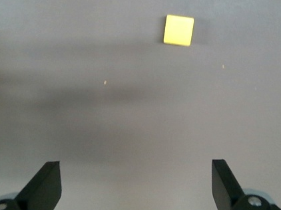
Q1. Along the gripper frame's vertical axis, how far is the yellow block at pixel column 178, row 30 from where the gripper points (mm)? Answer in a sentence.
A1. For the arm to point straight at the yellow block at pixel column 178, row 30, its up/down shift in the gripper's own frame is 99 millimeters up.

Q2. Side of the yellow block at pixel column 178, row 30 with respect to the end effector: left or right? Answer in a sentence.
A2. Compared with the jaws, the yellow block at pixel column 178, row 30 is off to the right.

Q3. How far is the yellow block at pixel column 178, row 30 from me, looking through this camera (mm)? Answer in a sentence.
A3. The camera is separated from the yellow block at pixel column 178, row 30 by 471 millimeters.

